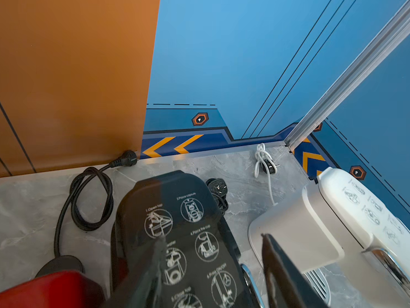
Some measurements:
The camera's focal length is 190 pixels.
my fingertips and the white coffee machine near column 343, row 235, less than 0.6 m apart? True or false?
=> true
